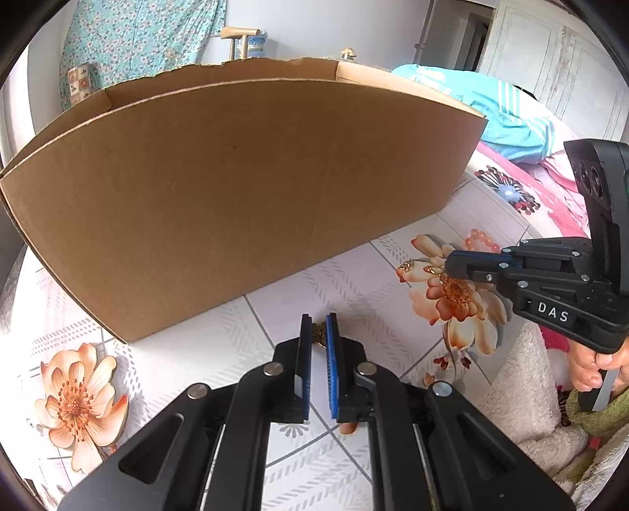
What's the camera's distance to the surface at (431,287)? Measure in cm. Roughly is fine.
16 cm
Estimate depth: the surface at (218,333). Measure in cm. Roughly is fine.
12 cm
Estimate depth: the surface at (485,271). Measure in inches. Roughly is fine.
5 in
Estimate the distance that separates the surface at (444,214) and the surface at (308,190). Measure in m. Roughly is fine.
0.19 m
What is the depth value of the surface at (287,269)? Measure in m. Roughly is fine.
0.14 m
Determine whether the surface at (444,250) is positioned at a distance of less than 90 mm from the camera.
no
